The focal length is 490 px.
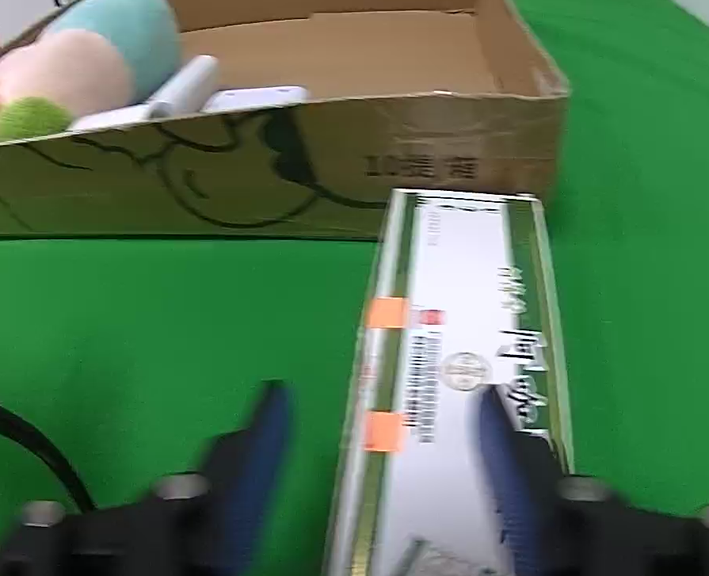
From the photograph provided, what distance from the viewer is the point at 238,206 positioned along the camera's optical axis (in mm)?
236

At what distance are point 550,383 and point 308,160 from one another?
139 mm

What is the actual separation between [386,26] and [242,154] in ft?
1.058

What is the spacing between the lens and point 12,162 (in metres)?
0.229

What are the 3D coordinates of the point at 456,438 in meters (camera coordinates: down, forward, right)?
(0.040, 0.125, 0.027)

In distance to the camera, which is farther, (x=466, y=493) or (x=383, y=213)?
(x=383, y=213)

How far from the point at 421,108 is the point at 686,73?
412 millimetres

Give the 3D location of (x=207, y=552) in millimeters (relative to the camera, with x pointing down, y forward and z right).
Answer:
(43, 68, -24)

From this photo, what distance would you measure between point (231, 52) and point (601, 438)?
1.505ft

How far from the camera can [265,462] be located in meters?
0.096

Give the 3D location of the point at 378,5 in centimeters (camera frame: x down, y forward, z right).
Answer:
(-31.8, 48.5, 2.3)

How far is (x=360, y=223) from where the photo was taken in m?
0.236

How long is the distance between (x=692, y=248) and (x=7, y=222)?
1.393ft

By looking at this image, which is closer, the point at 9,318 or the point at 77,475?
the point at 77,475

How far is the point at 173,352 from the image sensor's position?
0.204 meters

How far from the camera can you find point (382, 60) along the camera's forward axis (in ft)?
1.266

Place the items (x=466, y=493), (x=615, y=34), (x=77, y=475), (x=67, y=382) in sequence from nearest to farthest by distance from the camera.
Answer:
(x=466, y=493), (x=77, y=475), (x=67, y=382), (x=615, y=34)

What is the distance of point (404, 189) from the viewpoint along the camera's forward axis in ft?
0.720

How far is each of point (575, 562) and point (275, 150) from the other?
194 millimetres

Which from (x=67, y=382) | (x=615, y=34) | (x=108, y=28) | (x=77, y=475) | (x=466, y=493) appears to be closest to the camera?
(x=466, y=493)

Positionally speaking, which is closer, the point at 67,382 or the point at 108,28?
the point at 67,382

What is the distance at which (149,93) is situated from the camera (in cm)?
30.7

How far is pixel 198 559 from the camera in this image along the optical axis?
2.62 inches
